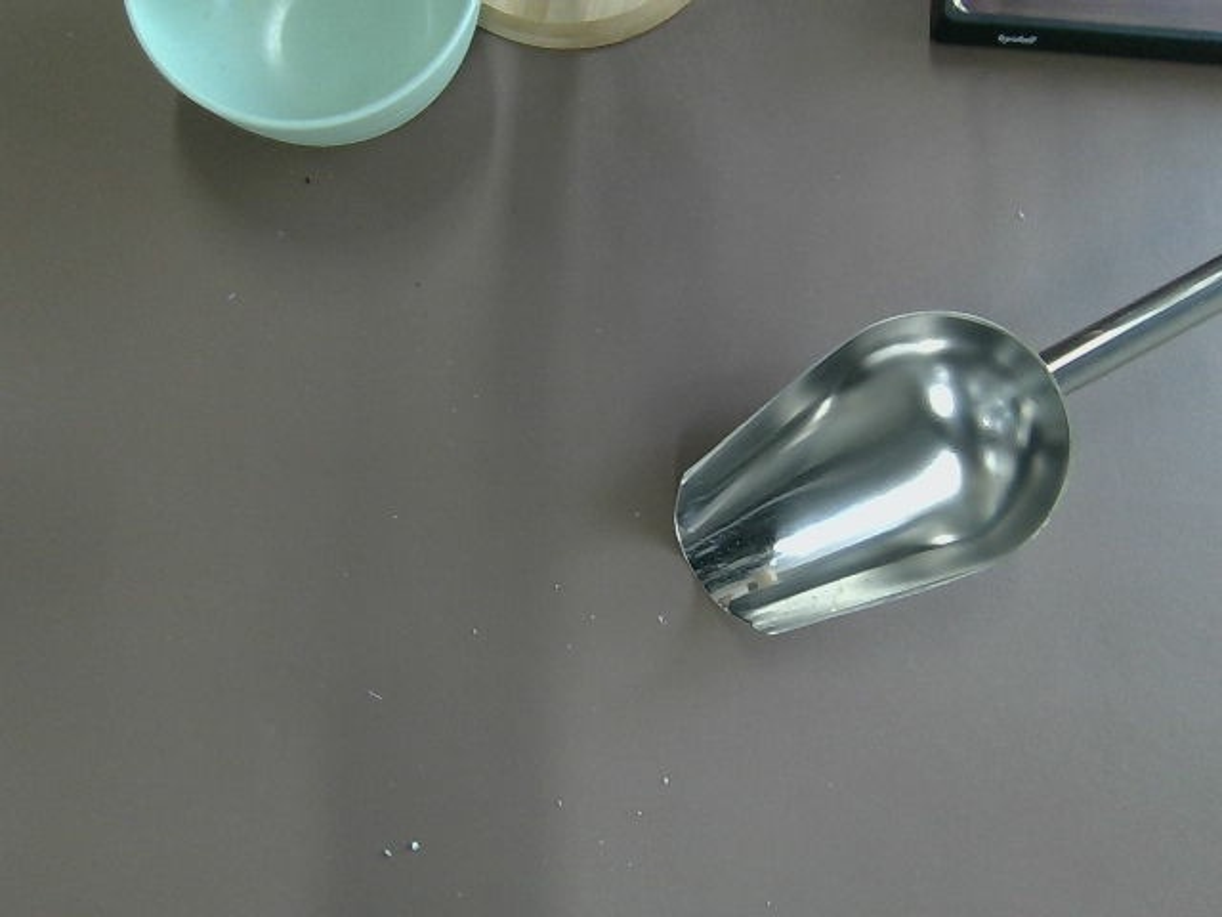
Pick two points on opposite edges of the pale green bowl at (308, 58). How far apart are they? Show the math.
Physical size ≈ 10.6 cm
Edges: (161, 73), (455, 73)
Size in the image = 455 - 161 = 294 px
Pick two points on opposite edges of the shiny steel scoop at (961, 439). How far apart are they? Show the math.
Physical size ≈ 9.5 cm
Edges: (923, 312), (997, 557)
Size in the image = √((997 - 923)² + (557 - 312)²) = 256 px
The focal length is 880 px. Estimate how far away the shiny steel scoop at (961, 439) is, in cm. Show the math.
Distance from the camera = focal length · physical size / size in the image = 880 · 9.5 / 256 = 32.7 cm
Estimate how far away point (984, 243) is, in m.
0.368
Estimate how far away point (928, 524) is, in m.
0.332
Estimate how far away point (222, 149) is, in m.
0.375
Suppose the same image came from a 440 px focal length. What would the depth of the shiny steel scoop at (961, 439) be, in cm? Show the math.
Distance from the camera = focal length · physical size / size in the image = 440 · 9.5 / 256 = 16.3 cm
